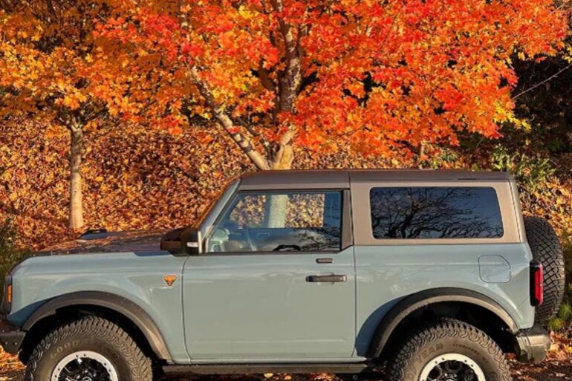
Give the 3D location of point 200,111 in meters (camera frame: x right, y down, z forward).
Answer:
(-1.17, -1.09, 7.76)

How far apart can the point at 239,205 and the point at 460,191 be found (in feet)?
5.07

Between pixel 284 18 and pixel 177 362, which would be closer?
pixel 177 362

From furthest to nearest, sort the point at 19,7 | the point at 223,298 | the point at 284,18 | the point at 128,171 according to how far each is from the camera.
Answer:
the point at 128,171, the point at 19,7, the point at 284,18, the point at 223,298

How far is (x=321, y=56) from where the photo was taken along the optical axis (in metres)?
6.84

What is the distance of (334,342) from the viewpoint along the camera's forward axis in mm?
3796

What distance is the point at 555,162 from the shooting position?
42.1 ft

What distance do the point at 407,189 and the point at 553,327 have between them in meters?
3.14

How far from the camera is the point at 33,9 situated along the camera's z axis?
31.0 feet

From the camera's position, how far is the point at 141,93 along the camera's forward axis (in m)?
7.46

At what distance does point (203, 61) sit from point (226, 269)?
136 inches

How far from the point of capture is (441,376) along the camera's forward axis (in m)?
3.74

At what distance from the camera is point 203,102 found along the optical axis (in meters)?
8.94

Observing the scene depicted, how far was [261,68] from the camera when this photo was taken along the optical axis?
7.87 m

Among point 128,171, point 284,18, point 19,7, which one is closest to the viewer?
point 284,18

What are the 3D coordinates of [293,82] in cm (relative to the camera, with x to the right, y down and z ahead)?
(10, -143, 741)

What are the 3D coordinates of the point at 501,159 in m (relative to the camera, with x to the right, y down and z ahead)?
(4.73, -0.69, 12.33)

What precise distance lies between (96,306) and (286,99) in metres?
4.28

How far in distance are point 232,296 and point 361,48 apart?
3.75m

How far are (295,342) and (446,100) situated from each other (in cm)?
407

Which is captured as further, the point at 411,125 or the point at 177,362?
the point at 411,125

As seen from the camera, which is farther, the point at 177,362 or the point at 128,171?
the point at 128,171

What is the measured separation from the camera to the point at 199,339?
3.82 m
